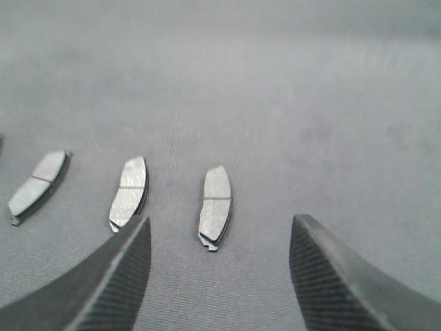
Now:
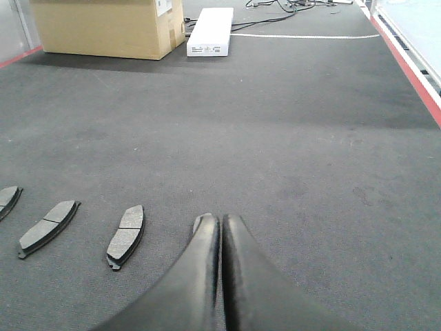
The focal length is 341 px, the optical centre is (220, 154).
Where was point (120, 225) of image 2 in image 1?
[121, 183]
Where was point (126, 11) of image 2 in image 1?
out of view
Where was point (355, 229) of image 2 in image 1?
[389, 181]
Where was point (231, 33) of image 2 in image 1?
out of view
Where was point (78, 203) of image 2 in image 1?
[69, 153]
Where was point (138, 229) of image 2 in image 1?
[141, 188]
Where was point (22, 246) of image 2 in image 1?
[13, 212]
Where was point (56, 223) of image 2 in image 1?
[48, 182]
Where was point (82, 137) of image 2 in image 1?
[63, 61]
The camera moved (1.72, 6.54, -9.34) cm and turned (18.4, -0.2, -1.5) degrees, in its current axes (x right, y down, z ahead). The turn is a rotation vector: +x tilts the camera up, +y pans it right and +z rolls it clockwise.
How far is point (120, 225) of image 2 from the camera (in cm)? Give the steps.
Same point in image 1: (121, 183)
Lens distortion: small
With the camera's turn undone = (121, 183) rotated by (-18.4, 0.2, 1.5) degrees = (112, 298)
Shift in y = 298 − 225 = 73 px
Pixels from centre = 298 − 154 = 144 px
Depth = (focal length × move down − pixels from centre × move ahead) ÷ shift = (341 × 6.54 − 144 × (-9.34)) ÷ 73 = (2230.14 − (-1344.96)) ÷ 73 = 3575.1 ÷ 73 = 49.0 cm
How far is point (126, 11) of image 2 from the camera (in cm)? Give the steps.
Same point in image 1: out of view, so can't triangulate
Depth ≈ 107.3 cm
